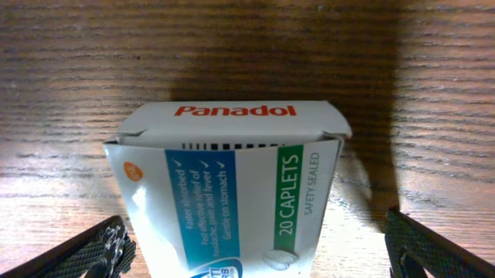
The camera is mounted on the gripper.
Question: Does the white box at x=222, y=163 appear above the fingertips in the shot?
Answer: yep

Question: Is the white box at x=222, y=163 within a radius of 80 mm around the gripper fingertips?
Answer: yep

